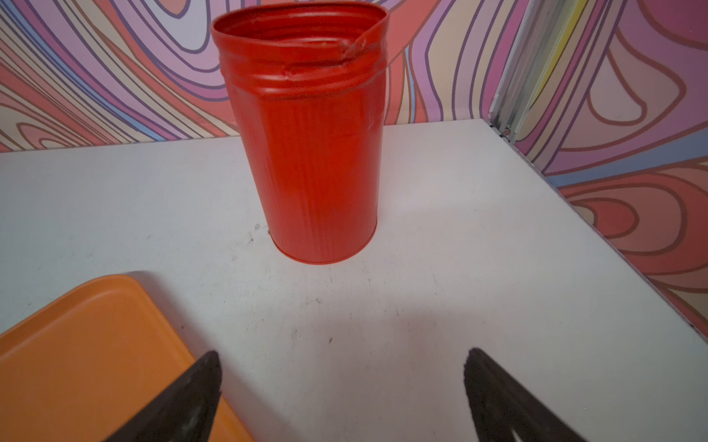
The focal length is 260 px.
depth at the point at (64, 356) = 0.165 m
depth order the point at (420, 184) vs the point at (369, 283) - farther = The point at (420, 184)
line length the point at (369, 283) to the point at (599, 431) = 0.149 m
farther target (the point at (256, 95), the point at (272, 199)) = The point at (272, 199)
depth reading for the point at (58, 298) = 0.183 m
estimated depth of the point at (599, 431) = 0.146 m
